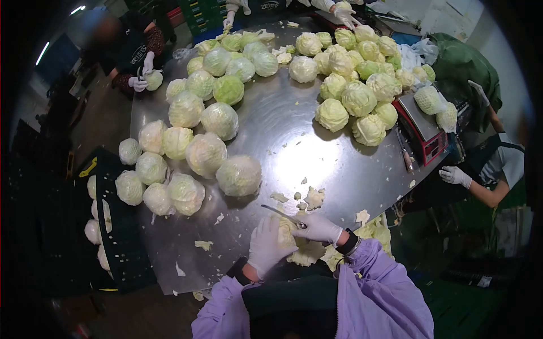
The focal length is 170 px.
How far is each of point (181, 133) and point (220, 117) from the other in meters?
0.159

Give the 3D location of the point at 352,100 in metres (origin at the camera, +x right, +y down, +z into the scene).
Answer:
(0.259, -0.221, 0.500)

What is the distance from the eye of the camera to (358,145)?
1.975ft

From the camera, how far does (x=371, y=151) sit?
0.594 m

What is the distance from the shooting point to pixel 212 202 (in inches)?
24.59

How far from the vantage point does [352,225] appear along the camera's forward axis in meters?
0.524

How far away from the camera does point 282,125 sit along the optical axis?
648mm

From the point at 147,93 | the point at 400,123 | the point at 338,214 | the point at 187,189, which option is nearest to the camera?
the point at 187,189

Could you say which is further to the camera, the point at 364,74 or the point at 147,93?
the point at 147,93

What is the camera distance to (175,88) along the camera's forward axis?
61.3 centimetres

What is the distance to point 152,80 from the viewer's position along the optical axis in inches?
27.28

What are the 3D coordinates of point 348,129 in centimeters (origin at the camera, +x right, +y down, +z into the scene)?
(28.9, -14.7, 61.7)

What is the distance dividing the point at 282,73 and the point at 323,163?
0.474 meters

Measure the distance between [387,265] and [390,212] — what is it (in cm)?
127.3

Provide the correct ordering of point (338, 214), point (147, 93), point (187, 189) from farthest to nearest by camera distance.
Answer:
point (147, 93)
point (338, 214)
point (187, 189)

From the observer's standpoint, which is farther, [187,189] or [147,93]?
[147,93]

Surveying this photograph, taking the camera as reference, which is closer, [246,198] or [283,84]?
[246,198]

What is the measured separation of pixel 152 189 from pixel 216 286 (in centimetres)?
39.1

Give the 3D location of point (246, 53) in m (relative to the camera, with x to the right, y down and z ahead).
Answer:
(-0.129, -0.529, 0.677)

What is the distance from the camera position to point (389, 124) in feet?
1.778

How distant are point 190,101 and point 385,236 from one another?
101.0cm

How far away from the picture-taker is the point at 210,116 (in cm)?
54.4

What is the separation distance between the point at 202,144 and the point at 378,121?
1.911 feet
